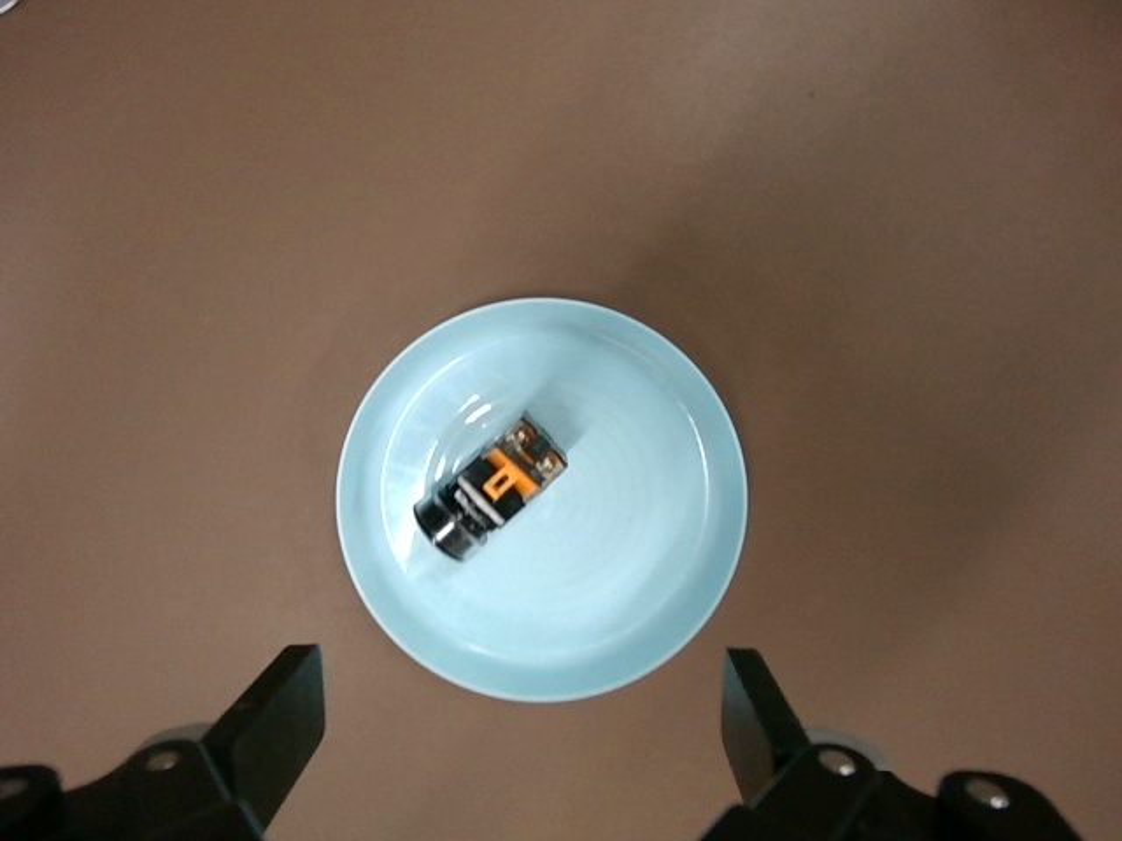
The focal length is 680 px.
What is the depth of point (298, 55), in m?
0.30
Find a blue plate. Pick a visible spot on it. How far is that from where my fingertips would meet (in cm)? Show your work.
Where the fingertips would meet: at (523, 684), depth ≈ 16.4 cm
Blue plate: at (579, 596), depth ≈ 32.7 cm
Ahead = object depth - fingertip depth = 32.7 - 16.4 = 16.3 cm
Right of the fingertips ≈ 1.7 cm
Down from the fingertips ≈ 1.9 cm
Total distance = √(ahead² + right² + down²) = √(16.3² + 1.7² + 1.9²) = 16.5 cm
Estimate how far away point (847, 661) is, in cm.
33.8
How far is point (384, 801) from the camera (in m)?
0.34
